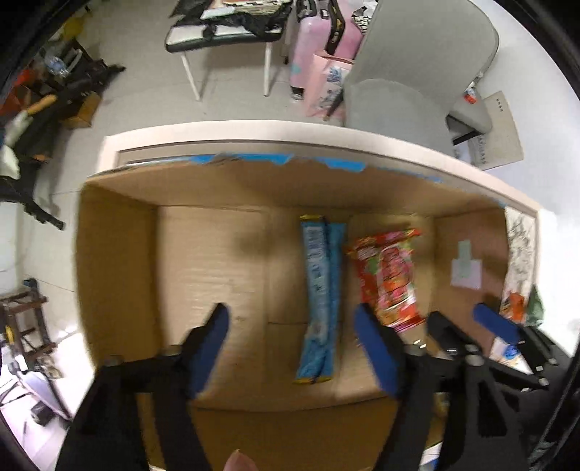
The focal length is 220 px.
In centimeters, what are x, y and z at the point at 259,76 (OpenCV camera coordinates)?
(-16.6, -86.3, 87.8)

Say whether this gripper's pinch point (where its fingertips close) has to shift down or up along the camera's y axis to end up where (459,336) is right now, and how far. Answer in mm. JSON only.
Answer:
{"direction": "down", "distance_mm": 20}

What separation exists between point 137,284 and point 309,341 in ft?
0.56

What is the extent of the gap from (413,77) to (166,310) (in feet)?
2.68

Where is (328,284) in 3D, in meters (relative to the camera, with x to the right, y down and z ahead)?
(0.033, 0.034, 0.195)

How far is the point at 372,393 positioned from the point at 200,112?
3.846 ft

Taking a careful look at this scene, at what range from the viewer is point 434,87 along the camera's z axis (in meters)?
0.46

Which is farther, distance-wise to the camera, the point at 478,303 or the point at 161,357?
the point at 478,303

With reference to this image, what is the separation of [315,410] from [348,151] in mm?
301

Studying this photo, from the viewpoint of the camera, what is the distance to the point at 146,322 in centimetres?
17.2

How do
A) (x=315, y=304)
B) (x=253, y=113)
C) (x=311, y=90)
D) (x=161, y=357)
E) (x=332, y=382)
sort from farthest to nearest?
(x=253, y=113)
(x=311, y=90)
(x=332, y=382)
(x=315, y=304)
(x=161, y=357)

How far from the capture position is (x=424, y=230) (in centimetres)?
22.6

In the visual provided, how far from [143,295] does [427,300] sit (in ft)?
1.02

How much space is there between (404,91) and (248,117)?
67.6 centimetres

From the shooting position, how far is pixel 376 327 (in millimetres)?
91

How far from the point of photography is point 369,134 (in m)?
0.22

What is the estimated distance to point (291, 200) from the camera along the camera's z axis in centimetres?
18.1

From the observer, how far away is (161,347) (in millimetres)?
195

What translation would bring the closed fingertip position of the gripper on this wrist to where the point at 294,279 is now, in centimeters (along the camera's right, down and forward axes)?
(0.2, -0.3, 8.1)

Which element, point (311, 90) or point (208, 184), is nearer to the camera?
point (208, 184)

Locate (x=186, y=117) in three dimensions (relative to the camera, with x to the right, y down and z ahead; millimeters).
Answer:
(-508, -619, 847)

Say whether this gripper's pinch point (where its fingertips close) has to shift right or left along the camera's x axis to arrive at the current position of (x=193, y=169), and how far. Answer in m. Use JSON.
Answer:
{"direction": "left", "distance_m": 0.051}

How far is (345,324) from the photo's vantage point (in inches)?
8.57

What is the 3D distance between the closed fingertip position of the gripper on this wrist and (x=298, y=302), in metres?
0.09

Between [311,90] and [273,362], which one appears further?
[311,90]

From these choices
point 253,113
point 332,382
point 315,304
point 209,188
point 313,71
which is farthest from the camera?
point 253,113

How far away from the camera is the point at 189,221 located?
0.20m
